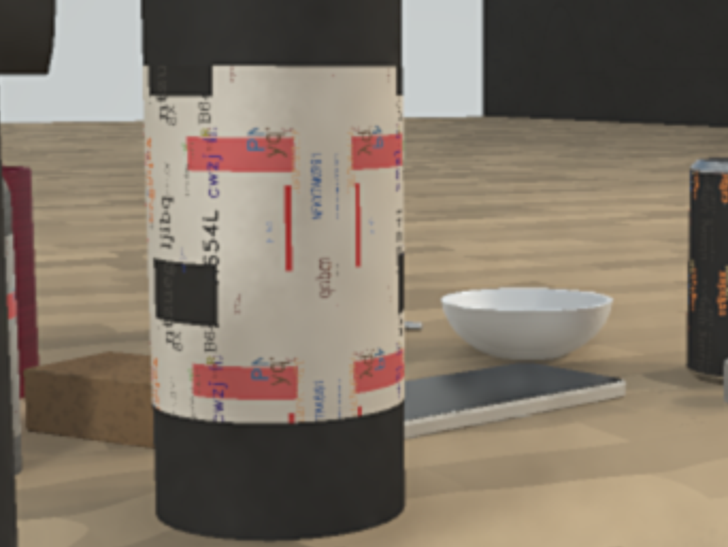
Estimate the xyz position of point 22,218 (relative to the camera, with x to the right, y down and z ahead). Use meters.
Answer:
(-0.160, -0.026, 0.817)

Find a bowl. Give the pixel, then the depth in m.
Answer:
(526, 326), 0.889 m

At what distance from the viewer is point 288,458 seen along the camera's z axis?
1.844ft

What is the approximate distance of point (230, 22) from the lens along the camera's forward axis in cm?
54.7

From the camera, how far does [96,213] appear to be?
1886 mm

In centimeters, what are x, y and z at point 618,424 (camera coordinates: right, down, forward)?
(11.2, 6.7, 74.4)

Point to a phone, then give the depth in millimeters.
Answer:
(499, 396), 768 millimeters

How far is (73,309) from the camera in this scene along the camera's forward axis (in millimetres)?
1128

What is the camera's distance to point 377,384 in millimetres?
576

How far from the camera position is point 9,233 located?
2.156 ft

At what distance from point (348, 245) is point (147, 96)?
8.4 cm

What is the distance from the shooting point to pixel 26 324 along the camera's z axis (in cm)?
82.3

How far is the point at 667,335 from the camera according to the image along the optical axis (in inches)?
39.26
